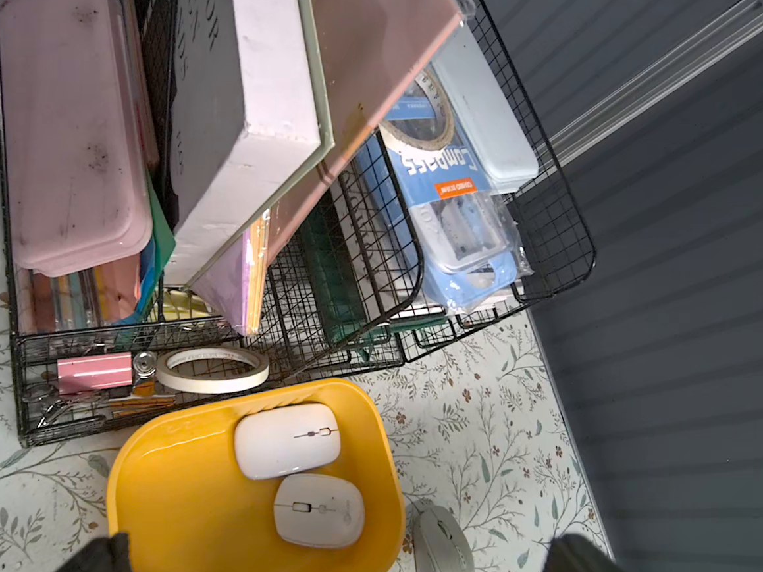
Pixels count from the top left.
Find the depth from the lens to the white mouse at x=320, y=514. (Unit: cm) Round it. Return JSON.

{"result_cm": 39}

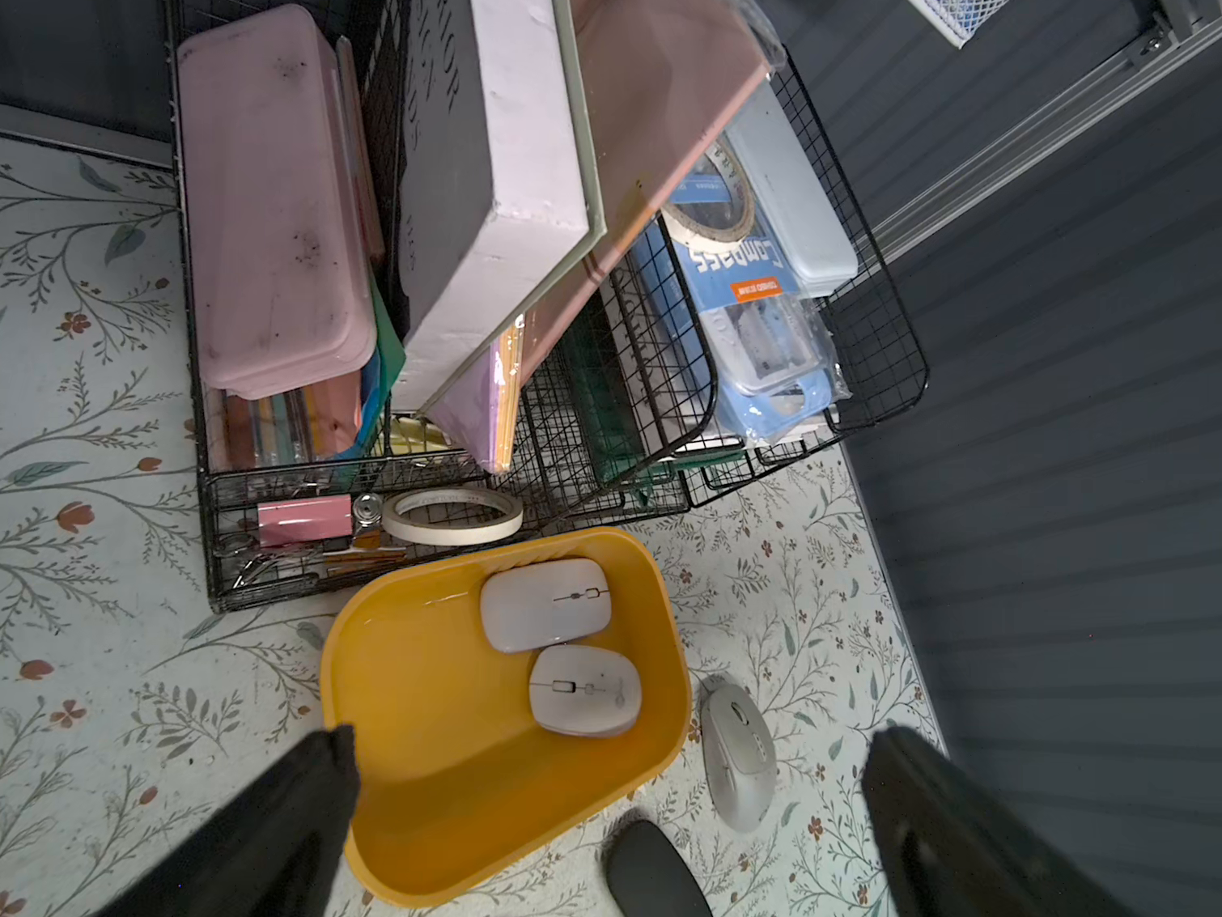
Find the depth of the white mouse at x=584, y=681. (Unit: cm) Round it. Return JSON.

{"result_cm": 40}

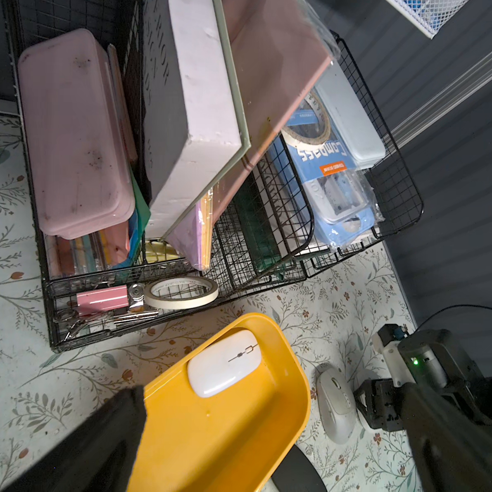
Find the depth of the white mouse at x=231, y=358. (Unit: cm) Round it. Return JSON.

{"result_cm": 38}

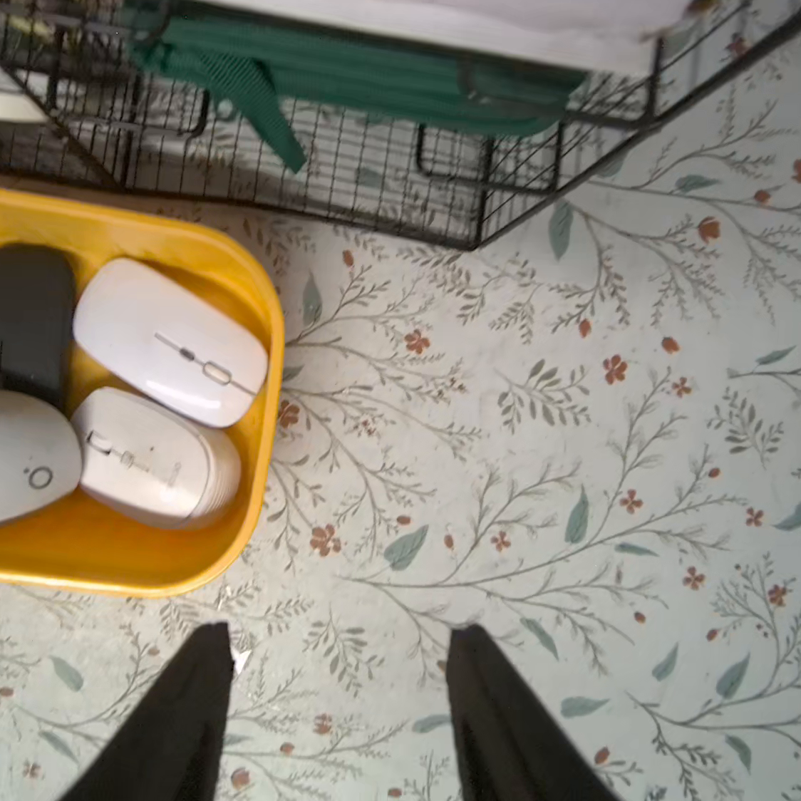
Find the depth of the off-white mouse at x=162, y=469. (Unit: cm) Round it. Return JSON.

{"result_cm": 26}

